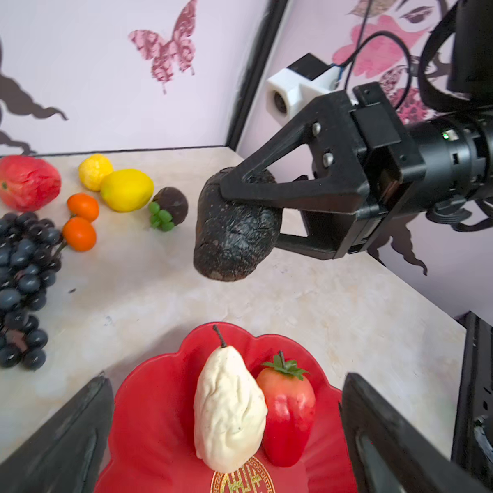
**Question:** Which horizontal direction in the frame leads the avocado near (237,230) to the red scalloped bowl near (155,464)?
**Answer:** Left.

**Question:** The direction from the red scalloped bowl near (155,464) to the avocado in the image: down or up?
**Answer:** Up.

